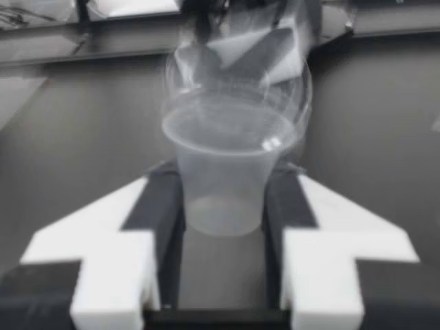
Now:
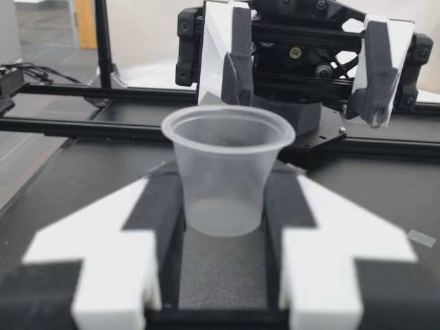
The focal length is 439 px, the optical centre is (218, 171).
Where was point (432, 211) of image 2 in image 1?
out of view
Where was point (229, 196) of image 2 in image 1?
moved
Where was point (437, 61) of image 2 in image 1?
out of view
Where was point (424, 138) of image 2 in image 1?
out of view
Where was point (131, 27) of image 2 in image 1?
out of view
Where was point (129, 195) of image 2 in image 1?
on the gripper
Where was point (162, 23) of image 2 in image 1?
out of view
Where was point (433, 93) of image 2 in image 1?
out of view
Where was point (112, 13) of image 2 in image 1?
out of view
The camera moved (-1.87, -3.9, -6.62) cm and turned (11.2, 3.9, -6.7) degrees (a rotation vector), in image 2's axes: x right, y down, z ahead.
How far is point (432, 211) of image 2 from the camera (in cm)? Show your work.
In image 1: out of view, so can't triangulate
Depth by eye ≈ 50.4 cm
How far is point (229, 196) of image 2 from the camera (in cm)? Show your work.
In image 1: it moved, so can't triangulate
Depth by eye ≈ 10.1 cm
